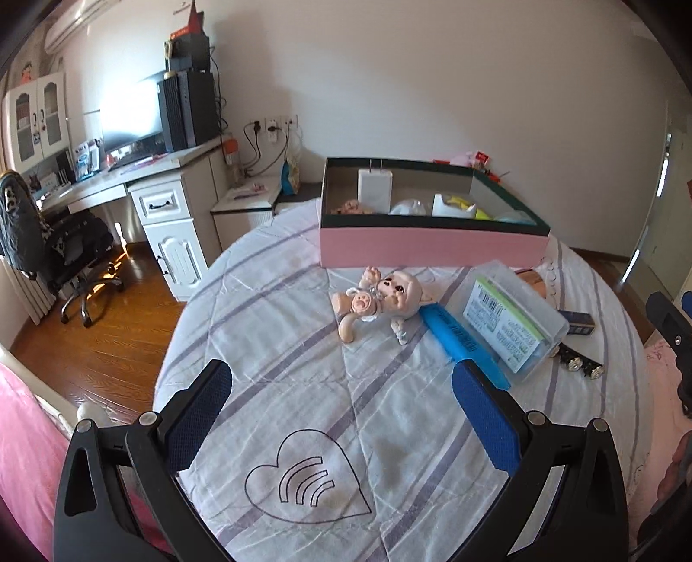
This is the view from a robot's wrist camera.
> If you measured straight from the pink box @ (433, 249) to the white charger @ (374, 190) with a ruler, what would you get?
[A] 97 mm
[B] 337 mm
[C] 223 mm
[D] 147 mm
[A]
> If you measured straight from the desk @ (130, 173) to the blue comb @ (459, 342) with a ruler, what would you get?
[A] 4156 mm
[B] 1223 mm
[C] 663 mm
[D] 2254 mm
[B]
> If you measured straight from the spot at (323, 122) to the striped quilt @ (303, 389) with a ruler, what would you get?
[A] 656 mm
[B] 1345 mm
[B]
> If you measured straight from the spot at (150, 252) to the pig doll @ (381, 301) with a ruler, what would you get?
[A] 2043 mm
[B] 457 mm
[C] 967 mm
[A]
